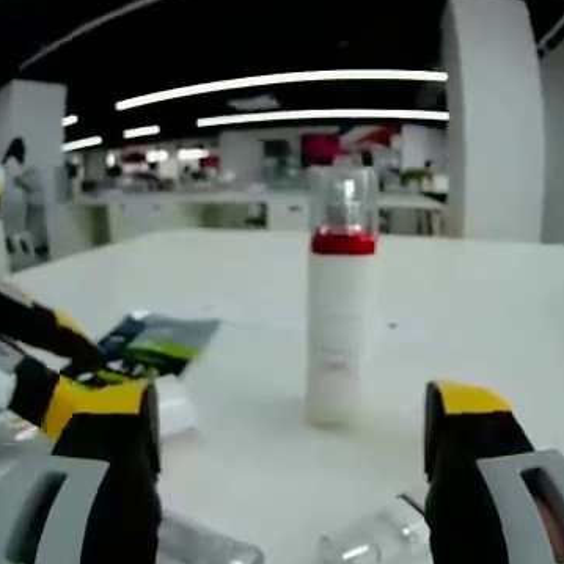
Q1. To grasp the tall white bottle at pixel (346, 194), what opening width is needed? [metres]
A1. roughly 0.037 metres

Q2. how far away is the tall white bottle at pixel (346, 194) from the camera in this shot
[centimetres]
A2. roughly 17.8 centimetres

